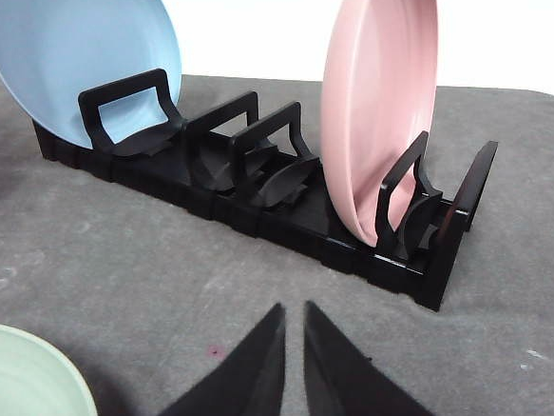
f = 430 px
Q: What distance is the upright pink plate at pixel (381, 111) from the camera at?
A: Roughly 13.1 inches
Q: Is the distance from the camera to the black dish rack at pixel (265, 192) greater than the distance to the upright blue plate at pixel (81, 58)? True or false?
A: False
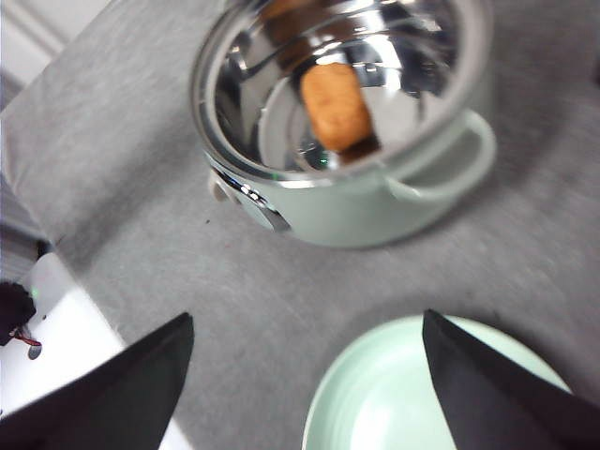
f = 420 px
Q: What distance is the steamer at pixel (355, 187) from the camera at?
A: Roughly 10.9 inches
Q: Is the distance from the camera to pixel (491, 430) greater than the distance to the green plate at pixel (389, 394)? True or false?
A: False
